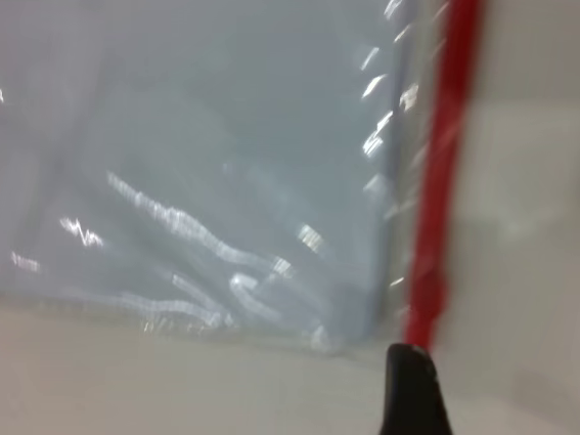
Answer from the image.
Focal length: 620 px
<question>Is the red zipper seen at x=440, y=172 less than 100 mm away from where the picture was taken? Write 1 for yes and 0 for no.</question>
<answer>0</answer>
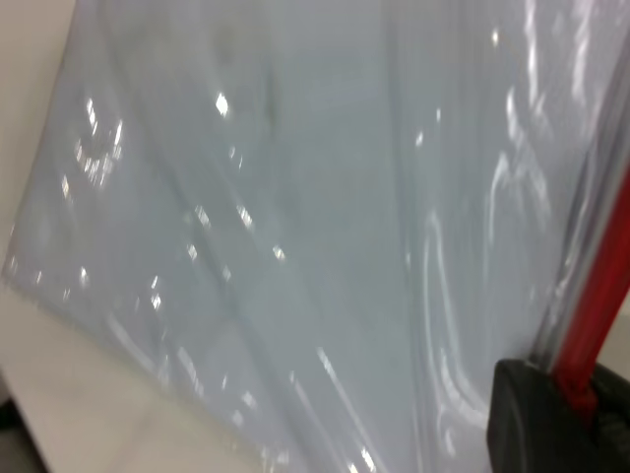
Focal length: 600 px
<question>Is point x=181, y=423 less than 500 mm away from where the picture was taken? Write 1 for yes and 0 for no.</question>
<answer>1</answer>
